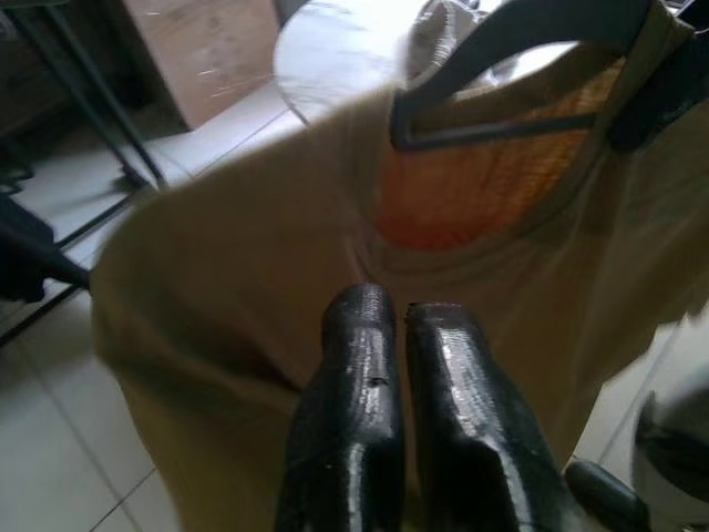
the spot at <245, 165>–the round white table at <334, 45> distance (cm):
53.4
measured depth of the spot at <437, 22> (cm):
52.7
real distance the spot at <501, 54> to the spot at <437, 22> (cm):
43.0
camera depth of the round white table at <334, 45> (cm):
61.6
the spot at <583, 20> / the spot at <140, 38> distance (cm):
115.7
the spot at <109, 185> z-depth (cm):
114.8
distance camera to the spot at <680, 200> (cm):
22.7
